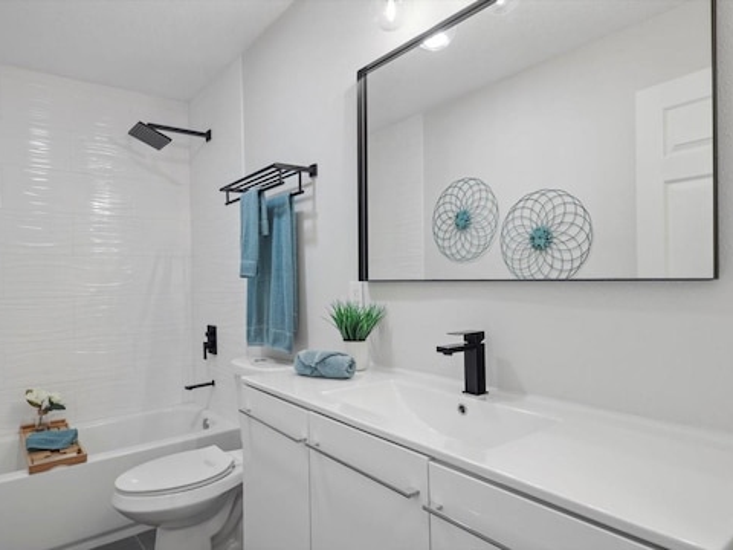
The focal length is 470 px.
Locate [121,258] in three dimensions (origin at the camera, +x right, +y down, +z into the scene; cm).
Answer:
(-153, -10, 281)

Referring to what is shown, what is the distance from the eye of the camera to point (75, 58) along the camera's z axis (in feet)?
7.88

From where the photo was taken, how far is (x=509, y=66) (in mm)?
1322

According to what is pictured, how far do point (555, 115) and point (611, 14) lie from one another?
23cm

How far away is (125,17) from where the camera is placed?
2071 millimetres

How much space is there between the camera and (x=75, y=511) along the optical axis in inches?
78.3

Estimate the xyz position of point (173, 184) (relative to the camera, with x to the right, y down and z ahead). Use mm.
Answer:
(-1292, -607, 3033)

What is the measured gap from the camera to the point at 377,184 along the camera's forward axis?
168cm

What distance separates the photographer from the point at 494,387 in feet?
4.44

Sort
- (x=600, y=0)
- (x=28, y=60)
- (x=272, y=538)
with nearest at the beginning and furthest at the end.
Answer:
(x=600, y=0), (x=272, y=538), (x=28, y=60)

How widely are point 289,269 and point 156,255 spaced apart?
1.39 m

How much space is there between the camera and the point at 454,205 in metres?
1.45

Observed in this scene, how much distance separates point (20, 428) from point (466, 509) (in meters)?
2.69

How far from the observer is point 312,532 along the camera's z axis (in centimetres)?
120

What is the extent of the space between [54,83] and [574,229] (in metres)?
2.88

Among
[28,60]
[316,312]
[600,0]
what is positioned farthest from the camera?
[28,60]

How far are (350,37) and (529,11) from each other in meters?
0.74

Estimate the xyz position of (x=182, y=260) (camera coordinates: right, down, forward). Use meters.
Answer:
(-1.24, -0.10, 3.07)

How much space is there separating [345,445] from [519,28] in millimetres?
1162

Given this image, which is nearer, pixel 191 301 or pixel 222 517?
pixel 222 517

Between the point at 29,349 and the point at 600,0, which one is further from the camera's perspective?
the point at 29,349

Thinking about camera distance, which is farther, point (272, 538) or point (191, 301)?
point (191, 301)

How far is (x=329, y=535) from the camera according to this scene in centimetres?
113
